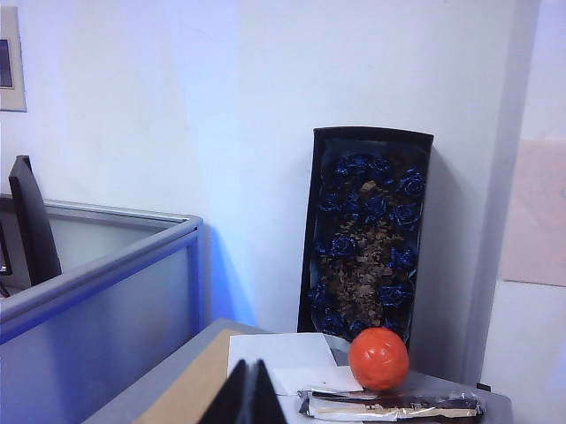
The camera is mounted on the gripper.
The spot at (478,144) appears at a camera distance of 75.6 cm.
The orange ball seen at (379,358) lies at roughly 49.5 cm from the camera.
From the viewpoint of this photo, the spot at (305,71) is 83.1 cm away.
